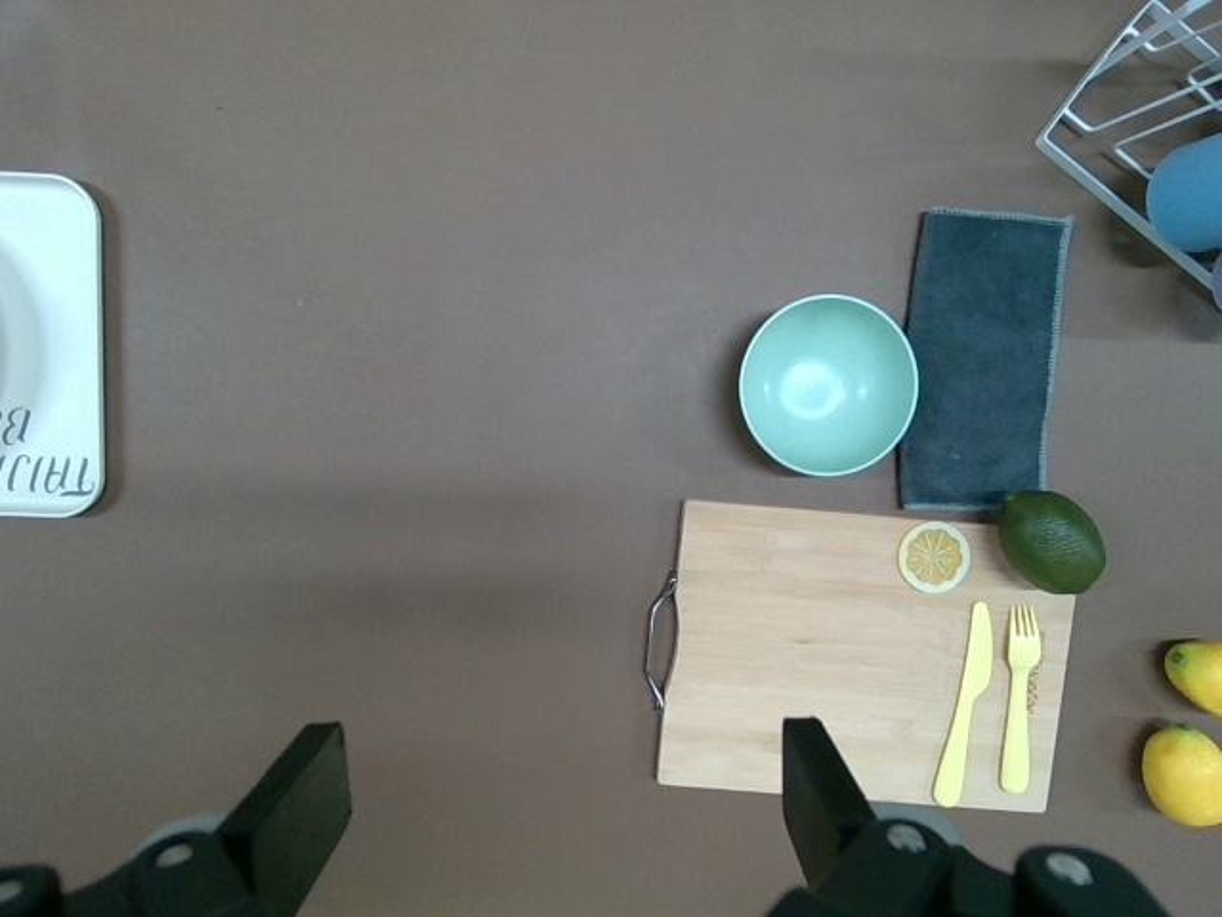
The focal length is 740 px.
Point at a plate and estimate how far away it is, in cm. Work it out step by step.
Position in the image: (52, 430)
Opposite edges: (52, 174), (52, 516)
Apparent size = 516 - 174 = 342 px
True size ≈ 26.6 cm
Depth = focal length * true size / apparent size = 740 * 26.6 / 342 = 57.6 cm
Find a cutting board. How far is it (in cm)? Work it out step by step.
Position in the image: (804, 621)
Opposite edges: (677, 641), (1063, 671)
Apparent size = sqrt((1063 - 677)^2 + (671 - 641)^2) = 387 px
True size ≈ 32.0 cm
Depth = focal length * true size / apparent size = 740 * 32.0 / 387 = 61.2 cm
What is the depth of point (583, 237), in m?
0.577
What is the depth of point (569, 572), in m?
0.597
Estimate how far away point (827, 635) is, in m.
0.593
